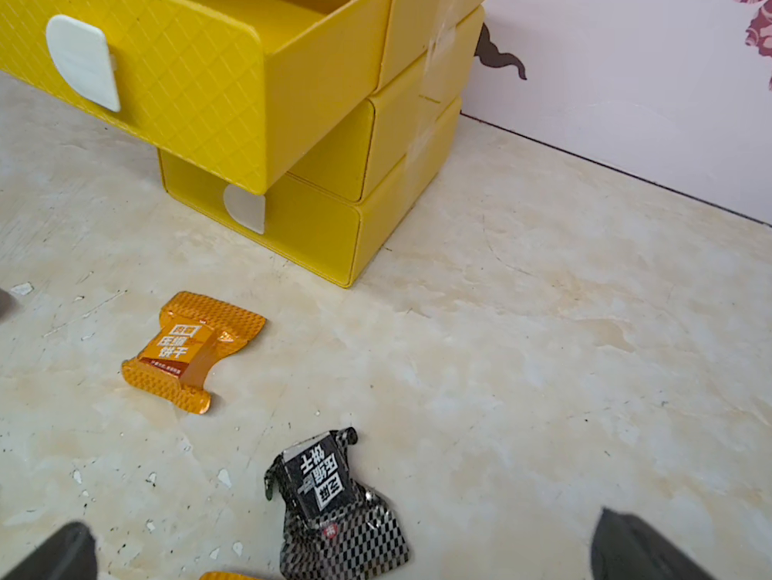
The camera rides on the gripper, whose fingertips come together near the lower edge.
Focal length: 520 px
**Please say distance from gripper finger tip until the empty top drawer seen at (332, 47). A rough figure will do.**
~0.19 m

